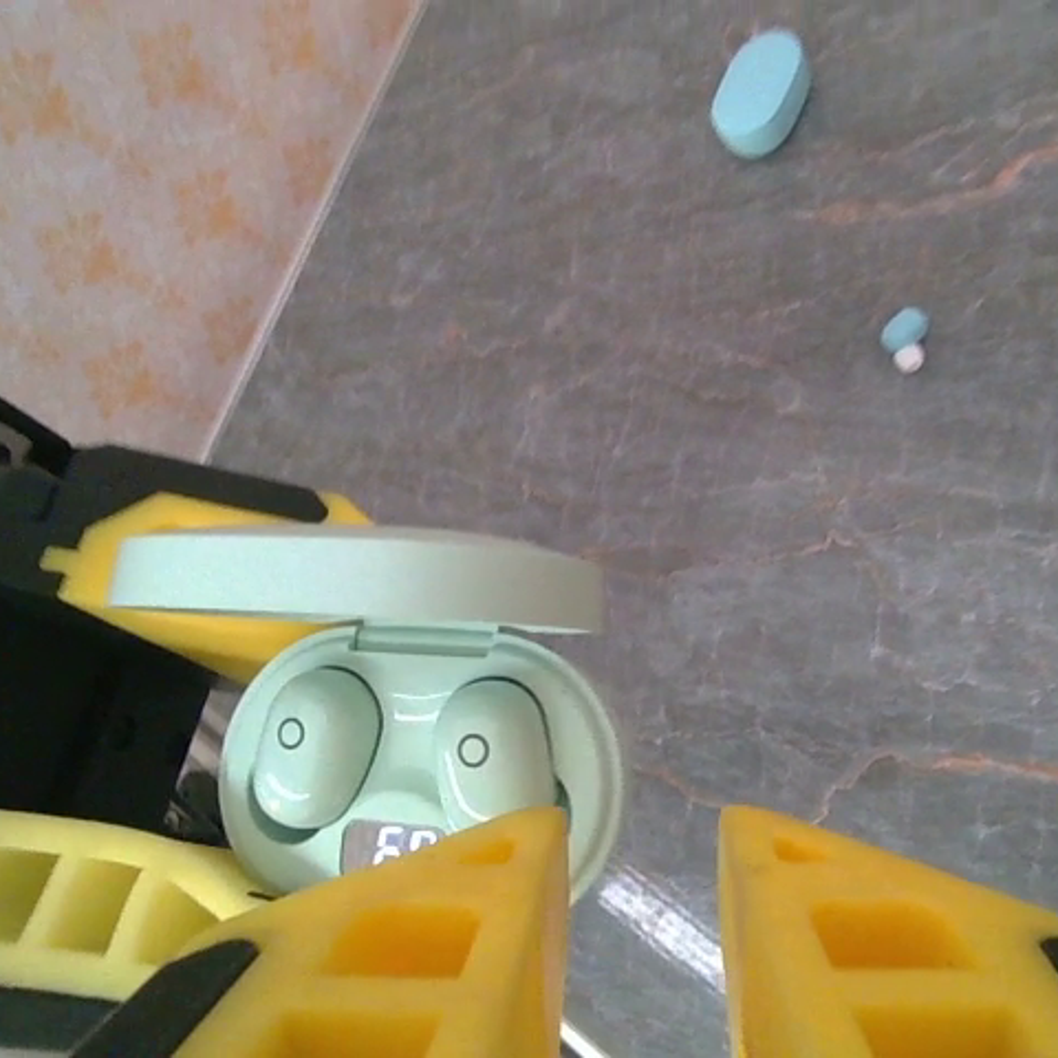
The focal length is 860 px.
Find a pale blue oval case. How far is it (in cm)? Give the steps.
Position in the image: (761, 93)
Endpoints: (726, 75), (799, 111)
Apparent size = √((799 − 726)² + (111 − 75)²) = 81 px
Real size ≈ 4.3 cm
Depth = focal length × real size / apparent size = 860 × 4.3 / 81 = 45.7 cm
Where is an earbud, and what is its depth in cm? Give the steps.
Position in the image: (316, 750)
Endpoints: (290, 827), (342, 671)
Apparent size = √((342 − 290)² + (827 − 671)²) = 164 px
Real size ≈ 2.2 cm
Depth = focal length × real size / apparent size = 860 × 2.2 / 164 = 11.5 cm
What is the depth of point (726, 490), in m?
0.41
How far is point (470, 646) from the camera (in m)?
0.12
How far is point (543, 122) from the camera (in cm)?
53.3
